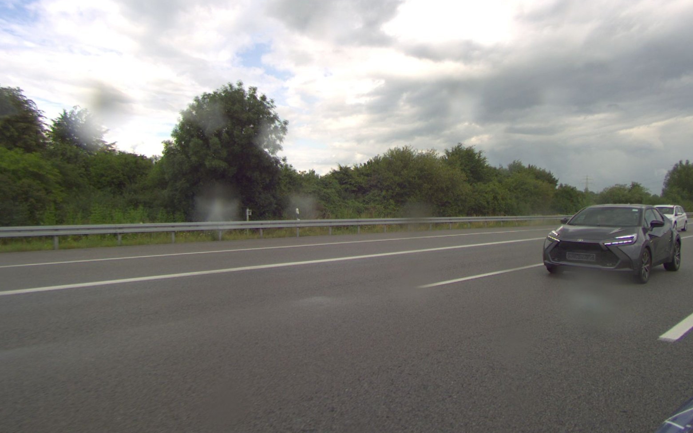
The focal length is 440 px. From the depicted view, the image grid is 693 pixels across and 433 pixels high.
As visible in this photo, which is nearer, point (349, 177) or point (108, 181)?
point (108, 181)

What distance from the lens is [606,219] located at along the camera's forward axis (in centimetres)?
1101

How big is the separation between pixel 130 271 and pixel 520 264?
912 cm

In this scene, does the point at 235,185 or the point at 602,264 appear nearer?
the point at 602,264

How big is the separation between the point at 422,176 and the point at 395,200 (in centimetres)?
385

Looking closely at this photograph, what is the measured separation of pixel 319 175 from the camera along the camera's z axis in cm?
4664

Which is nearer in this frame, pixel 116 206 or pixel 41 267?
pixel 41 267

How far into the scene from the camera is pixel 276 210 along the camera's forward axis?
1294 inches

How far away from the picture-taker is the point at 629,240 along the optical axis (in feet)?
29.0

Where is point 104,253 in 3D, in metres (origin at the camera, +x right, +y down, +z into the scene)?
(-7.04, 1.03, 12.48)

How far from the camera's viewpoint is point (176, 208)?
2727 centimetres

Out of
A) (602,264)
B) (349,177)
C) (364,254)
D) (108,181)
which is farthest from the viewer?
(349,177)

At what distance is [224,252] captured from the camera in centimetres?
1292

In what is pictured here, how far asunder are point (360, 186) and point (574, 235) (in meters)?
34.0

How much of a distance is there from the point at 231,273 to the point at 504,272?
5903mm

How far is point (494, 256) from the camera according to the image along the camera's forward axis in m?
12.8

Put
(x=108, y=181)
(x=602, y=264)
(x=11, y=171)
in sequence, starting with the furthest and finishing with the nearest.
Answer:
1. (x=108, y=181)
2. (x=11, y=171)
3. (x=602, y=264)

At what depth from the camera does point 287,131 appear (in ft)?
91.6

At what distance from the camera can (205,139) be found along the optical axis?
27302 millimetres

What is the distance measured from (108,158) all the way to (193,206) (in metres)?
11.0

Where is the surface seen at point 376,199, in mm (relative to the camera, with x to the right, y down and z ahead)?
(2774, -1492, 41206)

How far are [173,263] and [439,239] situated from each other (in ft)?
36.3

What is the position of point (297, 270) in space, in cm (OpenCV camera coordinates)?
(-108, 113, 966)
